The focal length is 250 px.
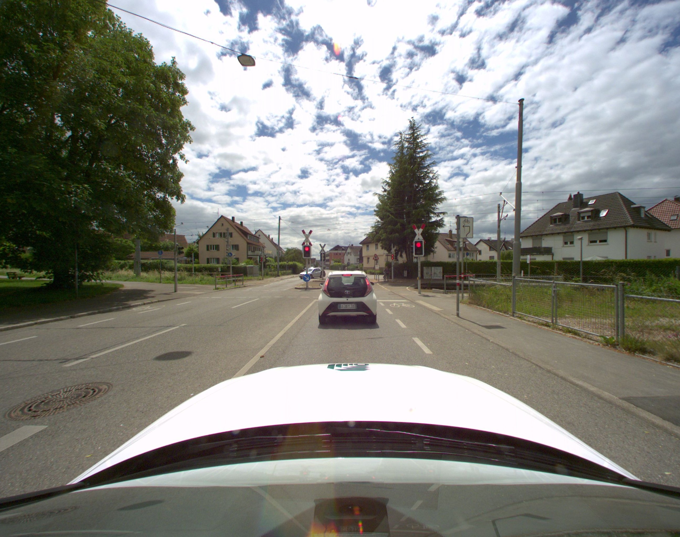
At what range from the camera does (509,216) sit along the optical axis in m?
19.2

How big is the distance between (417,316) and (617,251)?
3556cm

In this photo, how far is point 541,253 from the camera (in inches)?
1338

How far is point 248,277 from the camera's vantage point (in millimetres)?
34294

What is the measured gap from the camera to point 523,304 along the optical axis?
27.1ft

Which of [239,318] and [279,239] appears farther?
[279,239]

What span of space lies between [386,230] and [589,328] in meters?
22.3

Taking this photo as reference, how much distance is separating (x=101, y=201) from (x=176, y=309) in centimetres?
565

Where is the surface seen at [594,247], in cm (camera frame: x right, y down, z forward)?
(3007, -234, 3068)

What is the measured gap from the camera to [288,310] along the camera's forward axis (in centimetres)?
920

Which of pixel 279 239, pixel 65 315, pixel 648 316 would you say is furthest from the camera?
pixel 279 239

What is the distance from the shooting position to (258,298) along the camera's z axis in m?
13.2

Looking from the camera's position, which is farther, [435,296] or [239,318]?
[435,296]

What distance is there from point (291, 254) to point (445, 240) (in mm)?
43185

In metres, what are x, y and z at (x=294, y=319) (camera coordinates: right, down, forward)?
(-1.49, 1.55, 7.55)

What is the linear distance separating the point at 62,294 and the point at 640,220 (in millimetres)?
50489

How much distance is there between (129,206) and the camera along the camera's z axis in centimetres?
1204

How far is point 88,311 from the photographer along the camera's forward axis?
9.30 m

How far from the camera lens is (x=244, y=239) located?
56.0m

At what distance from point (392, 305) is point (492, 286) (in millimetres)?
3840

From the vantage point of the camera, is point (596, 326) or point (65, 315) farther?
point (65, 315)

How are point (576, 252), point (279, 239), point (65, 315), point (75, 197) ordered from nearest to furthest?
1. point (65, 315)
2. point (75, 197)
3. point (576, 252)
4. point (279, 239)

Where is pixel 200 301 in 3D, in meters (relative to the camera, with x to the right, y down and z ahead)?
(-6.98, 1.66, 12.29)
